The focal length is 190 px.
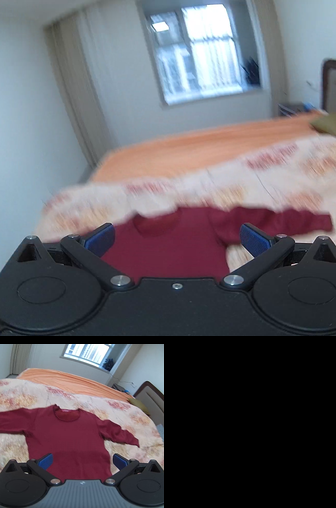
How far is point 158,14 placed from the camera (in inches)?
94.46

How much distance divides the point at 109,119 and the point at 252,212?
249.7cm

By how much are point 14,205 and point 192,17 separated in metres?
3.465

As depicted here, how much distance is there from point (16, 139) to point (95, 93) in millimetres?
1312

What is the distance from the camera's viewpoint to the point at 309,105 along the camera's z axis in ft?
5.409

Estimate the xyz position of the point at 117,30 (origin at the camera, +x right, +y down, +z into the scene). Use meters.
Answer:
(-0.697, -1.855, 2.052)

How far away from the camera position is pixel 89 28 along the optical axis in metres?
1.985

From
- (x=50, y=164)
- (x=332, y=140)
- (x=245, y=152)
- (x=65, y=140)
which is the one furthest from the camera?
(x=65, y=140)

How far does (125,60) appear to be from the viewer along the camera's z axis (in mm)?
2273

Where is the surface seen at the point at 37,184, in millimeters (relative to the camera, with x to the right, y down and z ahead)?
(-1371, 149, 1691)

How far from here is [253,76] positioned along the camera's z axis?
2.539m

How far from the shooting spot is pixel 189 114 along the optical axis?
263.1cm

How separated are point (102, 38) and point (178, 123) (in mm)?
1658

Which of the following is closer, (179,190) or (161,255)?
(161,255)

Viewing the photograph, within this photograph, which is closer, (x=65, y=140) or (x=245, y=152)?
(x=245, y=152)

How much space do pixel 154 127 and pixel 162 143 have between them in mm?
1219

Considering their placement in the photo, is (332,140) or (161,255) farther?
(332,140)

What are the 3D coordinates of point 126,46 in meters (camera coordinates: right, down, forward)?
(-0.569, -1.632, 2.179)

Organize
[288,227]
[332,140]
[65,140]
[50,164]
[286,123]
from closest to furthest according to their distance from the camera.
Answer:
[288,227] → [332,140] → [286,123] → [50,164] → [65,140]

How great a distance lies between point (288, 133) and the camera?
47.59 inches

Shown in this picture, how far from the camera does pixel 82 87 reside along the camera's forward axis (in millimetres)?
2330

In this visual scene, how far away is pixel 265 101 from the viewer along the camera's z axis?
2464 mm

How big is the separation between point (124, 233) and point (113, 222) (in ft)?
0.291
